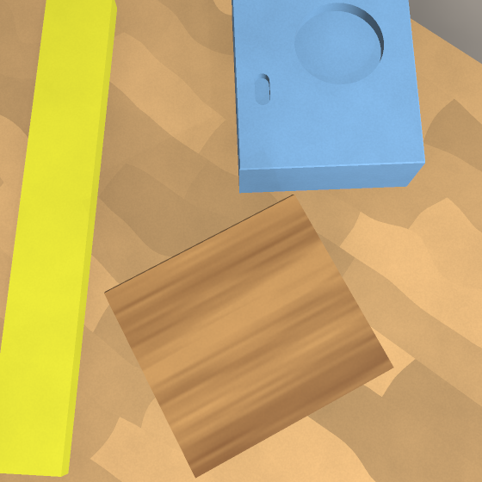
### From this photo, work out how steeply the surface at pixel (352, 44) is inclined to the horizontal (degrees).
0

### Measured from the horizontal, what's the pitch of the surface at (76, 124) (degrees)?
0

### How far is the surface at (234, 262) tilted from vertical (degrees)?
90

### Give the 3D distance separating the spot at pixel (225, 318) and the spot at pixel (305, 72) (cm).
11

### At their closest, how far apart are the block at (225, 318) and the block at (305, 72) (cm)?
2

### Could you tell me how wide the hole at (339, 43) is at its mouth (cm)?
4

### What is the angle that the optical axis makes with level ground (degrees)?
77

